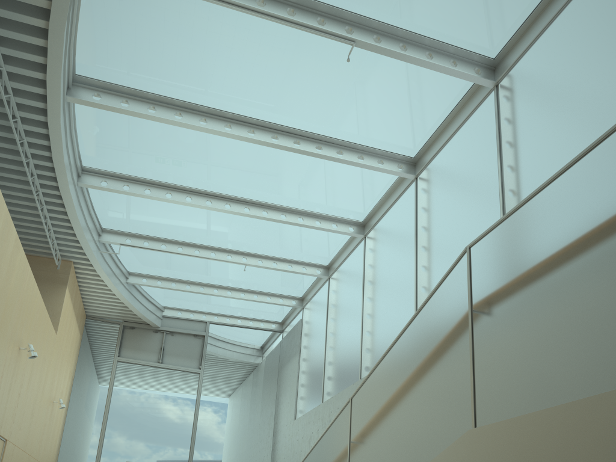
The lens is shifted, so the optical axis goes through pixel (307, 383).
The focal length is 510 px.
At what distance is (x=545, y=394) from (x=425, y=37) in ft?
15.8

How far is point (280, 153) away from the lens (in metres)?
7.00

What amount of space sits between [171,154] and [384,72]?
307cm

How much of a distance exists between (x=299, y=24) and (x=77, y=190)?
4.15 m

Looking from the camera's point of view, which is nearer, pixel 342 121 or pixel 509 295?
pixel 509 295

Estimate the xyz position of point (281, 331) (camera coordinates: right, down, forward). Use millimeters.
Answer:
(-686, -1368, 13390)

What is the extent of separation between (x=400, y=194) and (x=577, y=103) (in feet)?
10.9

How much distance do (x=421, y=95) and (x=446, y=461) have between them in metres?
5.10

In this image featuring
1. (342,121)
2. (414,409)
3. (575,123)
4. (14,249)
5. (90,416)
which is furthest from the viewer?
(90,416)

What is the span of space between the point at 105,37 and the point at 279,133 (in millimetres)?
2186

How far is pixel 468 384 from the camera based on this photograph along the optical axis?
2.57m

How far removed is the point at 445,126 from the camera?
21.2 ft

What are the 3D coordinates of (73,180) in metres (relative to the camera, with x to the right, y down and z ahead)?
(-3.26, -2.82, 7.10)

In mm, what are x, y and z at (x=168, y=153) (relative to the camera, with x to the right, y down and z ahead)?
(-1911, -3169, 7014)

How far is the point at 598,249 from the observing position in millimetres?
1919

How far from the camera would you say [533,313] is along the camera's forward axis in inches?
86.7

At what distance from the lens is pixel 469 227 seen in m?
5.67

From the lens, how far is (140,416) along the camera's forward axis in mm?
11738

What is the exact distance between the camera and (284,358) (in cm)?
1268

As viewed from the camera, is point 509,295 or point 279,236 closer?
point 509,295

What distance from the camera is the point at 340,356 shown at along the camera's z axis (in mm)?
9016

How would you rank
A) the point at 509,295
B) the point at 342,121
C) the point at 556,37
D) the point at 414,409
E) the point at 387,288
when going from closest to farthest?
the point at 509,295
the point at 414,409
the point at 556,37
the point at 342,121
the point at 387,288

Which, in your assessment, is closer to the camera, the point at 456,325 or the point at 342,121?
the point at 456,325
